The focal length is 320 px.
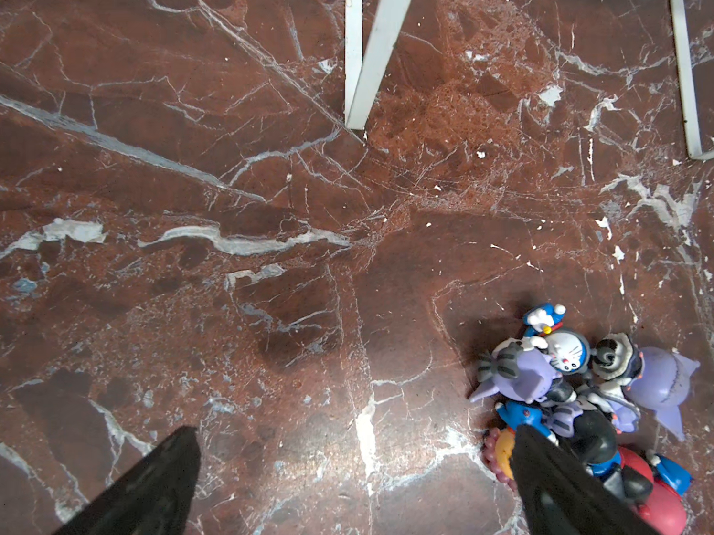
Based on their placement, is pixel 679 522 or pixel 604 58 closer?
pixel 679 522

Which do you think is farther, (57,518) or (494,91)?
(494,91)

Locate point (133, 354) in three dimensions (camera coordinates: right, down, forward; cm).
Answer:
(-12.9, 4.7, 18.5)

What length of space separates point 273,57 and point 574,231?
0.24 metres

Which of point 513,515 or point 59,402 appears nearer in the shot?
point 59,402

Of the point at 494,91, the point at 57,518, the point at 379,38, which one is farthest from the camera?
the point at 494,91

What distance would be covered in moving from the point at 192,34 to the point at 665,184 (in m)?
0.37

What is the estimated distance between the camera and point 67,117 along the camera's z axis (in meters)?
0.19

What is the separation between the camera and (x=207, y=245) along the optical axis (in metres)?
0.20

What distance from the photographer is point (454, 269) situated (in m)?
0.22

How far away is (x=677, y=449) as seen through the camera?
23.8 centimetres

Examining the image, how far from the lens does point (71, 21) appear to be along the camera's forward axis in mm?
196

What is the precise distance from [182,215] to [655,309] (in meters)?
0.34

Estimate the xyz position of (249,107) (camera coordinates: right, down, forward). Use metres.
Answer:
(-0.071, -0.098, 0.209)

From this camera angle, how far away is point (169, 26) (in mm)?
205

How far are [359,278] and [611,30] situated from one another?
0.29 m

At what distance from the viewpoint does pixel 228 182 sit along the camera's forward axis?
20.2cm

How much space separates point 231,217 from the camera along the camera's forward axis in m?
0.20

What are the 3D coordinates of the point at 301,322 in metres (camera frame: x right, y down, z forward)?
(-0.035, 0.032, 0.202)

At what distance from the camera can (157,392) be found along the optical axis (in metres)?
0.18

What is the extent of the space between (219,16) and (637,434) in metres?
0.40

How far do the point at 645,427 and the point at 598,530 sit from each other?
9.66 inches

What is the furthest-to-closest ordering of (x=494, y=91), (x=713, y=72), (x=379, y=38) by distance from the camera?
(x=713, y=72)
(x=494, y=91)
(x=379, y=38)
